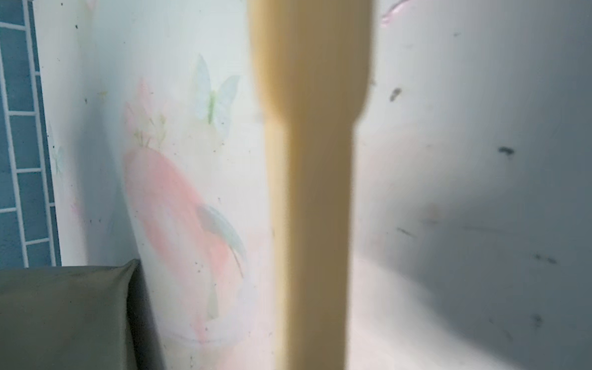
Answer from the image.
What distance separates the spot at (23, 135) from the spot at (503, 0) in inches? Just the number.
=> 28
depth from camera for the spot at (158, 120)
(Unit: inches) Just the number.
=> 9
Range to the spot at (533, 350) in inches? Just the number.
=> 3
